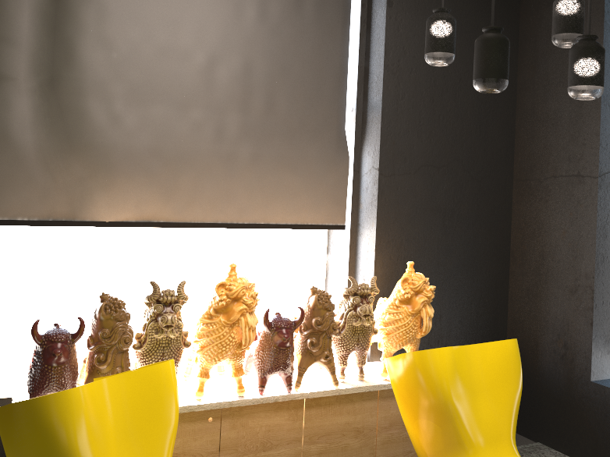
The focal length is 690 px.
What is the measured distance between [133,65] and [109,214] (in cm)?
82

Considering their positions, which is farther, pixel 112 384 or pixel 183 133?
pixel 183 133

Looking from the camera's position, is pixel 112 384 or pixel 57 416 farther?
pixel 112 384

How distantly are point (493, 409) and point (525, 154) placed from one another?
198 cm

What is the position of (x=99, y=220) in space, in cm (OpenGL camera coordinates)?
(-109, 4, -366)

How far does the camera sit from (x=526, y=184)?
4631 mm

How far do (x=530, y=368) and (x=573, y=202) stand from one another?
3.73 ft

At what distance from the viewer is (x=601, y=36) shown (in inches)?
161

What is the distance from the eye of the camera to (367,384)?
379 centimetres

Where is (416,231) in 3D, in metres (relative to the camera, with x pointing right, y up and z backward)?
(0.70, -0.01, -4.38)

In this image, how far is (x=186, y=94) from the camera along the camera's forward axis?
382 cm

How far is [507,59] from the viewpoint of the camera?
241cm

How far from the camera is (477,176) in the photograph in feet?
15.0

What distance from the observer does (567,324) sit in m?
4.37

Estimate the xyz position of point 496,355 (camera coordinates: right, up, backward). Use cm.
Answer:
(90, -59, -336)

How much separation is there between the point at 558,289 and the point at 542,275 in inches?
5.8

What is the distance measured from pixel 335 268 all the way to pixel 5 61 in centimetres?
235

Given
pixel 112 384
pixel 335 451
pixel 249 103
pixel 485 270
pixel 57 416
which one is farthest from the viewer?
pixel 485 270

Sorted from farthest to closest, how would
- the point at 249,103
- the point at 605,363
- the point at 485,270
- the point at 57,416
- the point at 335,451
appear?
the point at 485,270 > the point at 605,363 > the point at 249,103 > the point at 335,451 > the point at 57,416

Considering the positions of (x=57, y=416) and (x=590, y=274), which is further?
(x=590, y=274)

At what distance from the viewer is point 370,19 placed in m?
4.30

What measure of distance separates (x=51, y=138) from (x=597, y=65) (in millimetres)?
2587

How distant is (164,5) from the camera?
3707mm
